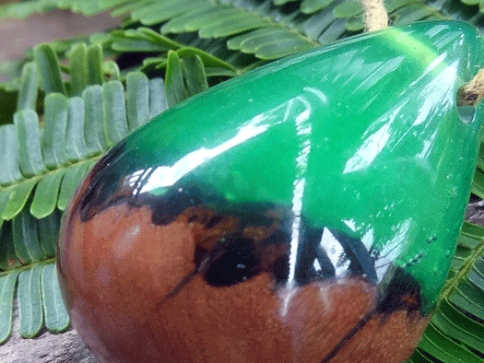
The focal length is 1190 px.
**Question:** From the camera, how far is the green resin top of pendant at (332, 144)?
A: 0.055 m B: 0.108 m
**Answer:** B

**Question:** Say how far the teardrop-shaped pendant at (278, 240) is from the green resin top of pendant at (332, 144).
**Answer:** 0.010 m

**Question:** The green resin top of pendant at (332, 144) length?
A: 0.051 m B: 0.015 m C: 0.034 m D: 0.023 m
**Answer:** C

